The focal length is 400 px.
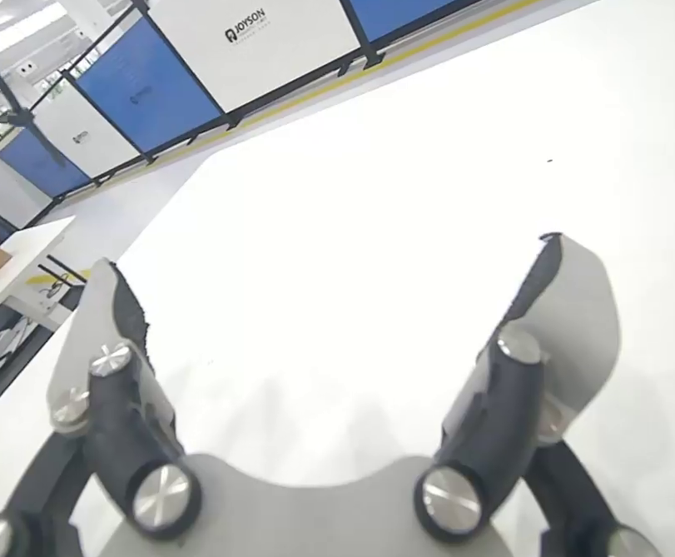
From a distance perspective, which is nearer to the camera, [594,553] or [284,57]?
[594,553]

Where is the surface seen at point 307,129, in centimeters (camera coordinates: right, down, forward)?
(-3.7, -20.8, 49.7)

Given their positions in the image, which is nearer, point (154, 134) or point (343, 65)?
point (343, 65)

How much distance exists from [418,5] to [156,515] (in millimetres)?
2519

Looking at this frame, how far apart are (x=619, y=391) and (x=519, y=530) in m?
0.066

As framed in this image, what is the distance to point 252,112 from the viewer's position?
111.84 inches

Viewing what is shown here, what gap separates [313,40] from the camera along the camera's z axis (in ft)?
7.476

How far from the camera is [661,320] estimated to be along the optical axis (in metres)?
0.164

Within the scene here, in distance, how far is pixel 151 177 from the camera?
10.215 feet

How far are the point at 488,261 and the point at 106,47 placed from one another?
3656 millimetres

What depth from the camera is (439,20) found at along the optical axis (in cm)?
199.7

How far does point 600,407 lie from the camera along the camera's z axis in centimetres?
15.7

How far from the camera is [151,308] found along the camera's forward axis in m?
0.397

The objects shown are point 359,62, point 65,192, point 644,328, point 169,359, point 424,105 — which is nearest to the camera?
point 644,328

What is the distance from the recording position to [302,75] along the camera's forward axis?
249.7cm

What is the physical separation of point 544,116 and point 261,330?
0.863 feet

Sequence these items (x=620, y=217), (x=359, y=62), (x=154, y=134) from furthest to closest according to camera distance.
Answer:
1. (x=154, y=134)
2. (x=359, y=62)
3. (x=620, y=217)

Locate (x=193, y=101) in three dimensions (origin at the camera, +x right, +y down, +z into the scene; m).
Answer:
(-1.157, -1.465, 2.882)

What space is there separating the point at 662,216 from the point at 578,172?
5.4cm

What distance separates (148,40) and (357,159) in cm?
309.7

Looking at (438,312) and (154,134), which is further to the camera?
(154,134)

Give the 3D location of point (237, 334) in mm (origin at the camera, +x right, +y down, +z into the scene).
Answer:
(-76, 41, 297)

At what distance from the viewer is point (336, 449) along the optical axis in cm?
20.0
